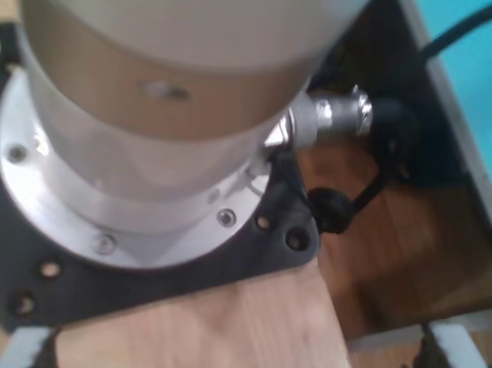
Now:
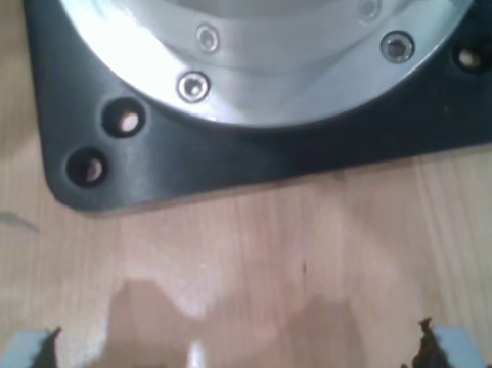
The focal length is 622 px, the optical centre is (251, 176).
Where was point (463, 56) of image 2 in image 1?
[260, 222]
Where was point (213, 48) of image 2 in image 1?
[120, 221]
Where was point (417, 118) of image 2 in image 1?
[238, 258]
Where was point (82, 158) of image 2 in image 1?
[16, 297]
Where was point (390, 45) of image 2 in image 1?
[222, 217]
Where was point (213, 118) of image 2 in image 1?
[117, 264]
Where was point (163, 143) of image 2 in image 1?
[78, 282]
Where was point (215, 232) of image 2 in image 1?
[114, 341]
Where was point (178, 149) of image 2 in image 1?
[89, 286]
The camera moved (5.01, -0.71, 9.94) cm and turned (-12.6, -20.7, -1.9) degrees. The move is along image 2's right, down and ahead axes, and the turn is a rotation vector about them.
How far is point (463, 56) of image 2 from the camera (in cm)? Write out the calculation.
Match in image 1: (260, 222)
Lens distortion: small
Without the rotation = (260, 222) rotated by (12.6, 20.7, 1.9) degrees = (499, 86)
Shift in x = 499 − 463 = 36 px
Pixels from centre = 499 − 251 = 248 px
Depth = (focal length × move right − pixels from centre × move ahead) ÷ shift = (622 × 5.01 − 248 × 9.94) ÷ 36 = (3116.22 − 2465.12) ÷ 36 = 651.1 ÷ 36 = 18.1 cm
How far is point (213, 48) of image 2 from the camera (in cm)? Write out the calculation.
Match in image 1: (120, 221)
Lens distortion: small
Without the rotation = (120, 221) rotated by (12.6, 20.7, 1.9) degrees = (349, 82)
Shift in x = 349 − 213 = 136 px
Pixels from centre = 349 − 251 = 98 px
Depth = (focal length × move right − pixels from centre × move ahead) ÷ shift = (622 × 5.01 − 98 × 9.94) ÷ 136 = (3116.22 − 974.12) ÷ 136 = 2142.1 ÷ 136 = 15.8 cm
